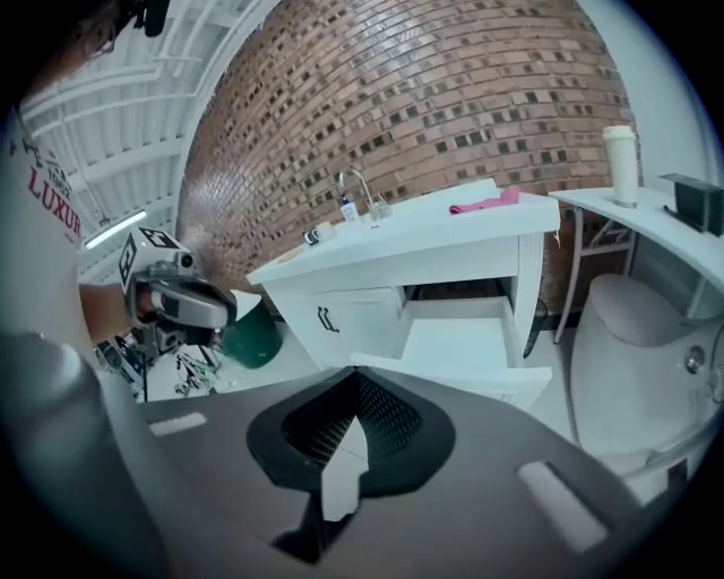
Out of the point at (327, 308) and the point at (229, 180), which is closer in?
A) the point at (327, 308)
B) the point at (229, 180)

A

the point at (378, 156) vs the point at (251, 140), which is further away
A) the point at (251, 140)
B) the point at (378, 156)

A

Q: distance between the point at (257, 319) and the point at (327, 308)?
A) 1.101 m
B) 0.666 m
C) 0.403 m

A

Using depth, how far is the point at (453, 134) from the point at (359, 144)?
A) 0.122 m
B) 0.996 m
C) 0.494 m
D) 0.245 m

C

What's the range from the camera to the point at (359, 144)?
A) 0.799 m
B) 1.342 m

A

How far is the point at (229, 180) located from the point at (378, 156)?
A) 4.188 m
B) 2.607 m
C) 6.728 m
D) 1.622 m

D

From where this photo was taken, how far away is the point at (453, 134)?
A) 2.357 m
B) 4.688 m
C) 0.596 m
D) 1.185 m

C

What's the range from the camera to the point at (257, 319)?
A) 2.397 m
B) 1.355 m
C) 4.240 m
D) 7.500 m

B

